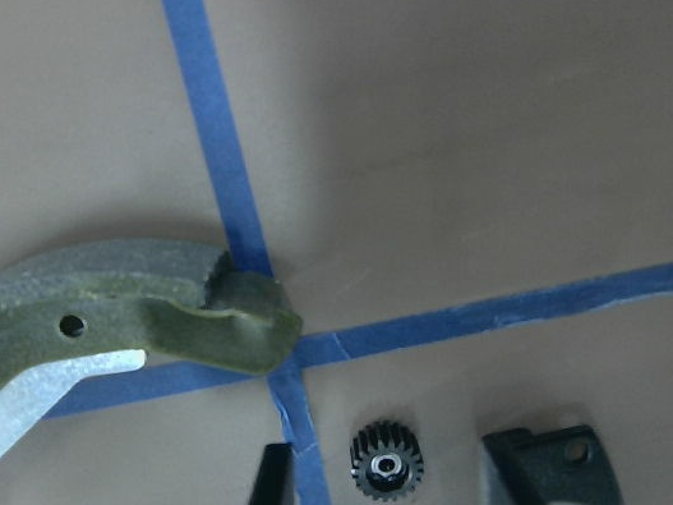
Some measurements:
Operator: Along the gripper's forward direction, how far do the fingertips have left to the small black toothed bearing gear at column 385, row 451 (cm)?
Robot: 2.5cm
